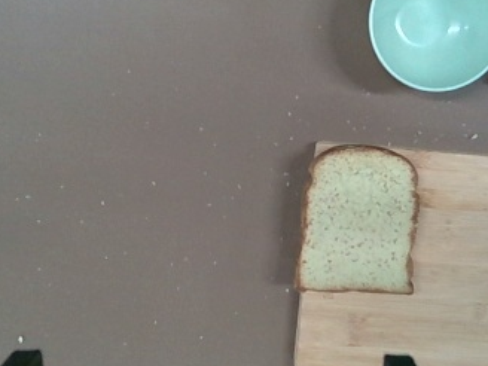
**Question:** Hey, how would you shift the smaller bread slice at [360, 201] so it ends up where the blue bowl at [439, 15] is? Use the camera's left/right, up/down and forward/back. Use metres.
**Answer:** right 0.068; up 0.168; back 0.016

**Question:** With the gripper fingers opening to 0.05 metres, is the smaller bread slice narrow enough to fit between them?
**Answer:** No

